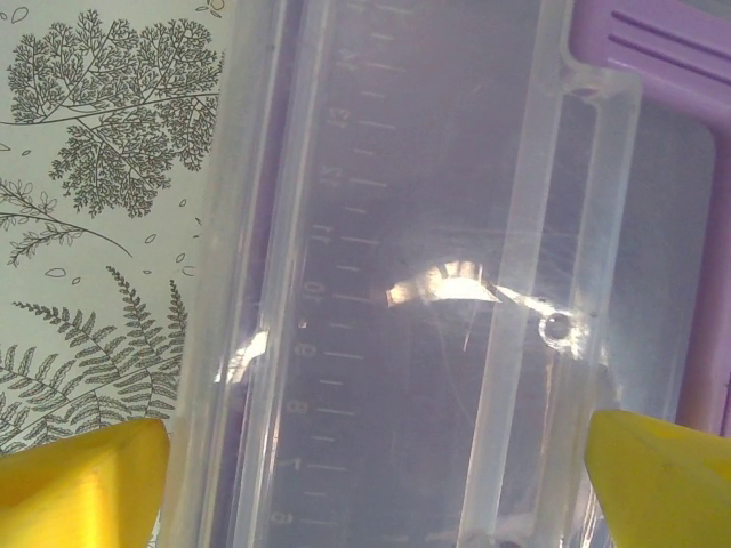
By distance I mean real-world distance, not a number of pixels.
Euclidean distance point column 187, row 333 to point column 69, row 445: 0.123 m
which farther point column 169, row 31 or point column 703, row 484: point column 169, row 31
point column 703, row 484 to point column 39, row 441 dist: 0.241 m
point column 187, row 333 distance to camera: 0.199 m
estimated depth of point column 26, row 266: 0.194 m
